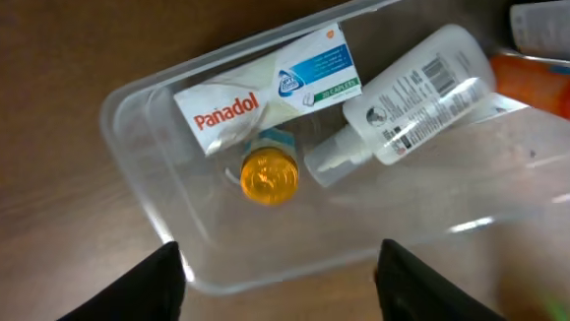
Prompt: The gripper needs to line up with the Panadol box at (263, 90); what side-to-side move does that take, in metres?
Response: Approximately 0.012 m left.

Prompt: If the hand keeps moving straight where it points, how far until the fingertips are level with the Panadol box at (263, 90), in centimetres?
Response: Approx. 13.1 cm.

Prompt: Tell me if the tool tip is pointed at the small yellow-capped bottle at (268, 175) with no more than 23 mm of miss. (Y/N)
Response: N

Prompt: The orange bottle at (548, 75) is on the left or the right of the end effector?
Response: Right, no doubt.

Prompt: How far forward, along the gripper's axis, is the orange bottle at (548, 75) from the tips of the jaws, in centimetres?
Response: 11.6 cm in the pointing direction.

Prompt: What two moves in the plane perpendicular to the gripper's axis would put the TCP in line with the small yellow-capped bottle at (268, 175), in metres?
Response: Move the gripper 0.009 m left and 0.039 m down.

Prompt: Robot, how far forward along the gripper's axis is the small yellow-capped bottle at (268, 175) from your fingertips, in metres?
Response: About 0.110 m, forward only.

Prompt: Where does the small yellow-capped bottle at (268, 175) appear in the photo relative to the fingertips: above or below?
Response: In the photo, the small yellow-capped bottle at (268, 175) is above the fingertips.

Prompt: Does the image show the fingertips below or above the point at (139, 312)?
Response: In the image, the fingertips are above the point at (139, 312).

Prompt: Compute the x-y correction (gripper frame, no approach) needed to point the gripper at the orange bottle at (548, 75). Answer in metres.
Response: The alignment correction needed for the orange bottle at (548, 75) in the gripper frame is 0.158 m right and 0.027 m up.

